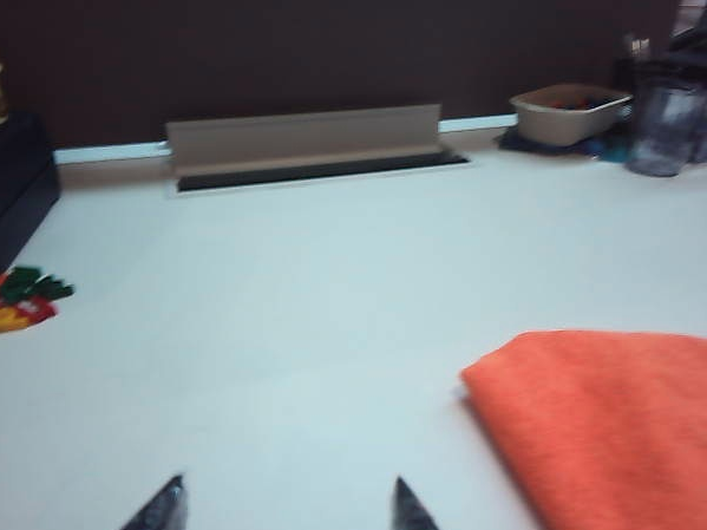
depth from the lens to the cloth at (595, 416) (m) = 0.286
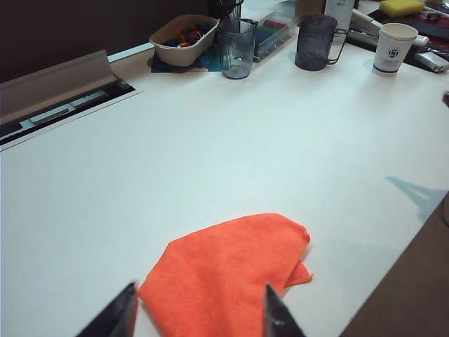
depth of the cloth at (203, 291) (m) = 0.348
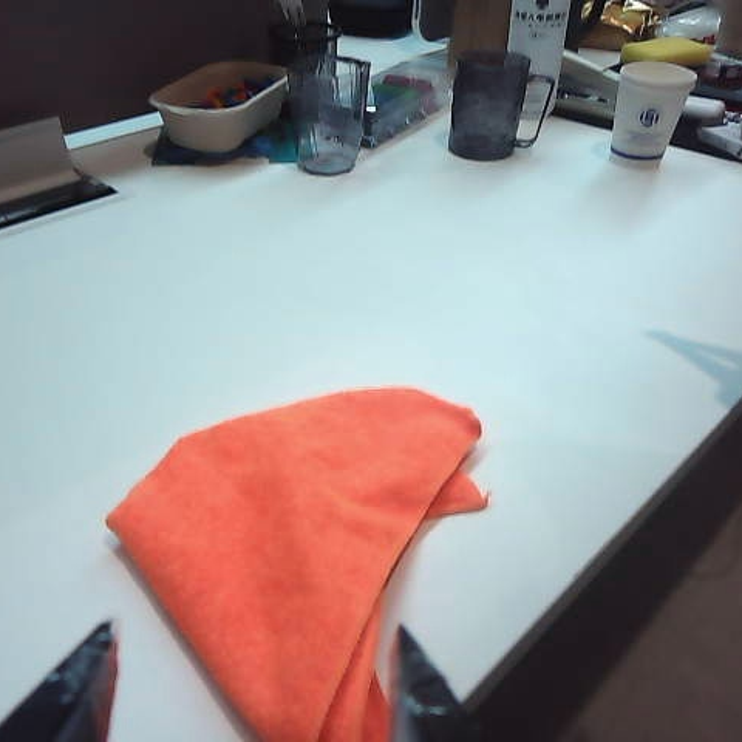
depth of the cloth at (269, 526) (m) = 0.340
